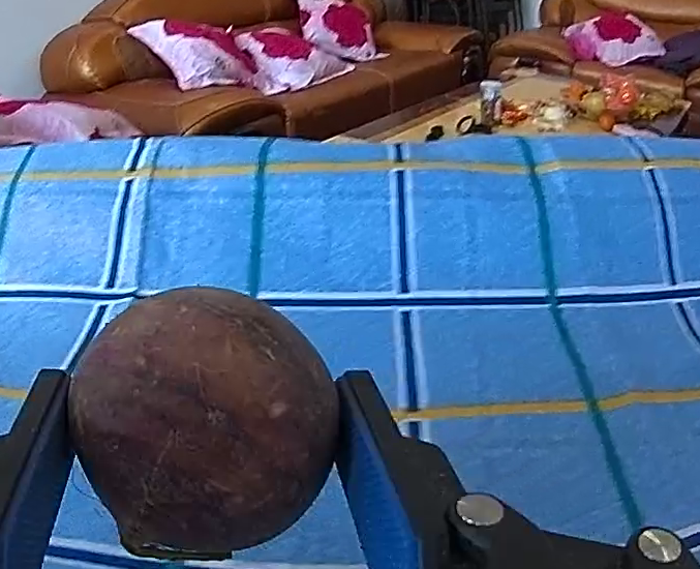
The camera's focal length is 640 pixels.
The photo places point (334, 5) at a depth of 2.88 m.
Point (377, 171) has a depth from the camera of 0.34 m.
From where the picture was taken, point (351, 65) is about 2.66 m away.
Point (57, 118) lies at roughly 1.30 m from the camera.
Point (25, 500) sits 0.08 m from the camera.
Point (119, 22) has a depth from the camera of 2.21 m.
